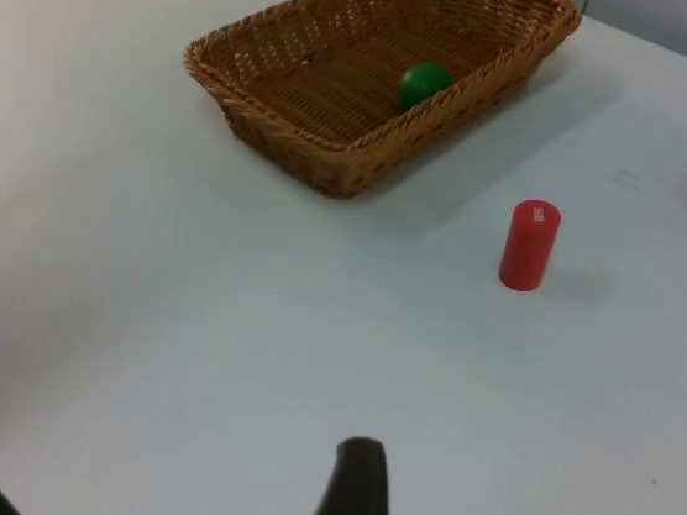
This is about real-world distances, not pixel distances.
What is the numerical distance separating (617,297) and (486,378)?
0.12 metres

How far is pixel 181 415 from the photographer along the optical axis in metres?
0.44

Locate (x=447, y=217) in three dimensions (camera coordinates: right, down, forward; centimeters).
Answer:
(7.8, -2.9, 56.5)

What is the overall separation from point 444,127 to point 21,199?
326 mm

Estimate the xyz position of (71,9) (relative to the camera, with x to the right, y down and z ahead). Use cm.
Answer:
(-26.8, -24.4, 75.1)

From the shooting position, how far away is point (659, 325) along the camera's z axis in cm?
50.1

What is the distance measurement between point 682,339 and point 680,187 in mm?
155

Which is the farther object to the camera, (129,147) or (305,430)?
(129,147)

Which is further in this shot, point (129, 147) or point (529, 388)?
point (129, 147)

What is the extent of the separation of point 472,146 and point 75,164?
31.7 centimetres

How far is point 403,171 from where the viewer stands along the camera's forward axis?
0.60 m

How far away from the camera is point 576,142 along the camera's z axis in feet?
2.07

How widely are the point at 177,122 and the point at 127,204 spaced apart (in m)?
0.10

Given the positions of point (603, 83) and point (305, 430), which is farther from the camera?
point (603, 83)

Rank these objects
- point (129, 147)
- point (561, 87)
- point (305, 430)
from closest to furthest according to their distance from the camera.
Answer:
point (305, 430) → point (129, 147) → point (561, 87)

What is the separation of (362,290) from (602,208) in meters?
0.20

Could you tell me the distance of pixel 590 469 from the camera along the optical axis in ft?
1.40

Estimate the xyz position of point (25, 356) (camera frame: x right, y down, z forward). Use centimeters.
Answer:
(-19.8, 6.2, 46.5)

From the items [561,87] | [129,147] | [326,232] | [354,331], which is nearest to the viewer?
[354,331]

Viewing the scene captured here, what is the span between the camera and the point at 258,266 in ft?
1.72

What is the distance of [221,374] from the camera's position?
18.14 inches

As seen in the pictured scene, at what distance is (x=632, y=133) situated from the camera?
2.108 ft

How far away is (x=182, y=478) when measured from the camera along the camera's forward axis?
412 millimetres
